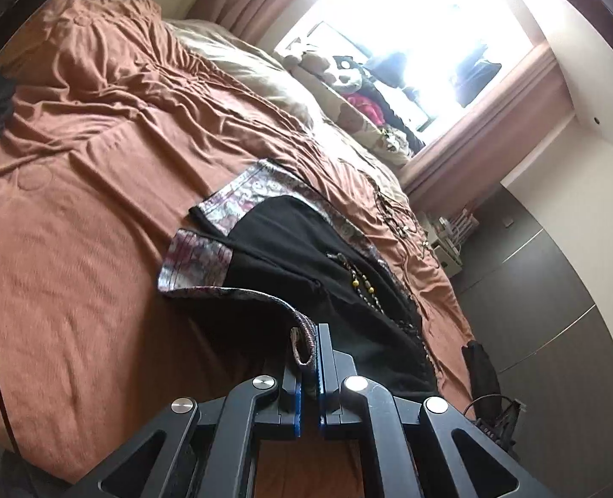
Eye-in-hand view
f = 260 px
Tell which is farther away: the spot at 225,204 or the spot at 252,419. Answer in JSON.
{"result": "spot at 225,204"}
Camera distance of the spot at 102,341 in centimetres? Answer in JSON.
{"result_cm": 15.8}
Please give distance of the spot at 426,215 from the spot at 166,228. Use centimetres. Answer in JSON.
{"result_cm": 182.3}
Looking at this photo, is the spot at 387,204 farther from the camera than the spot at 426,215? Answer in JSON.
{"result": false}
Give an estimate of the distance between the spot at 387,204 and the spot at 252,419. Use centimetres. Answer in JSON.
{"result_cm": 101.6}
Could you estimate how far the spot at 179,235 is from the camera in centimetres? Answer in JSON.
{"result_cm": 26.0}
